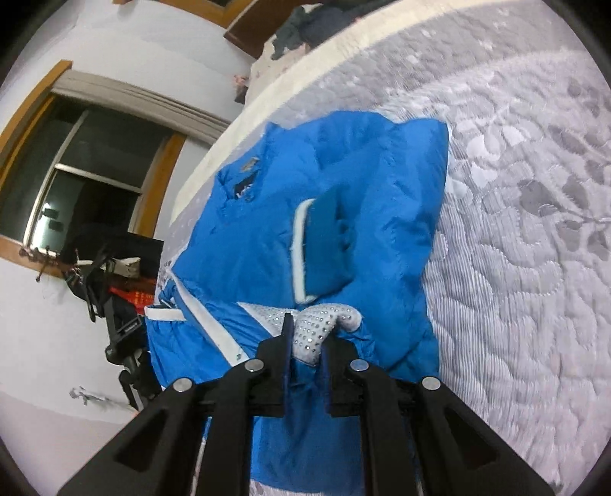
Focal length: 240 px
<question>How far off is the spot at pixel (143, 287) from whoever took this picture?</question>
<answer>Approx. 1176 millimeters</answer>
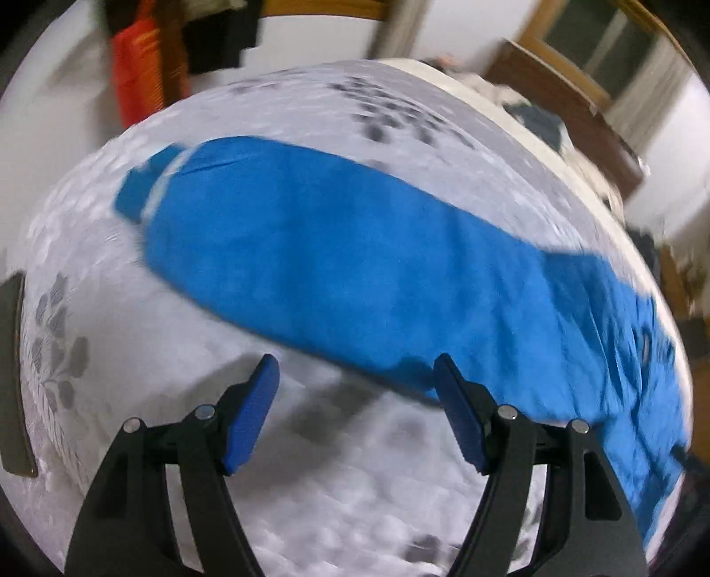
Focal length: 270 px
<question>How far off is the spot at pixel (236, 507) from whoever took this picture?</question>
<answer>Approx. 81 millimeters</answer>
